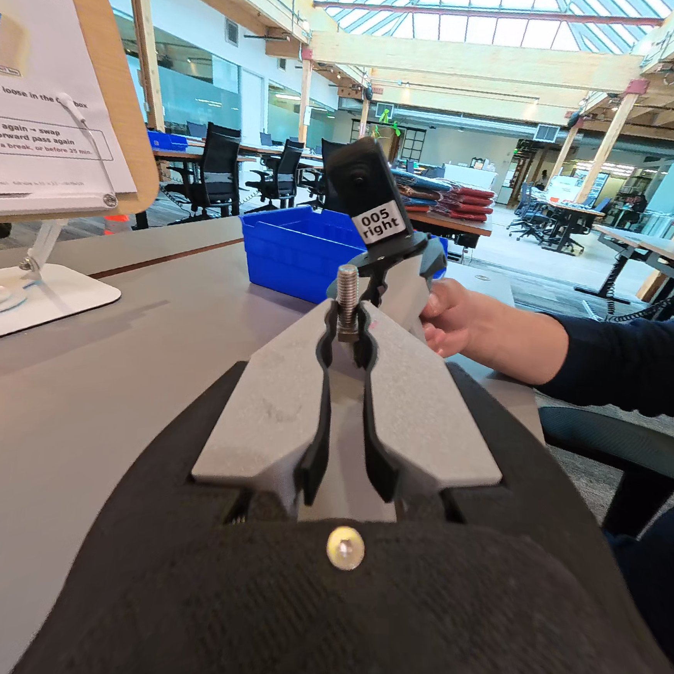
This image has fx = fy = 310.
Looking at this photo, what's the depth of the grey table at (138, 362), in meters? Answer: 0.309 m
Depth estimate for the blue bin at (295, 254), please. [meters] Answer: 0.440 m
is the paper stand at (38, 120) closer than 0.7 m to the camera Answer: yes
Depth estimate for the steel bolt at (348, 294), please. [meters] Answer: 0.141 m
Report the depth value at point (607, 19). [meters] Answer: 4.645 m
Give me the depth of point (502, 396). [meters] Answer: 0.341 m
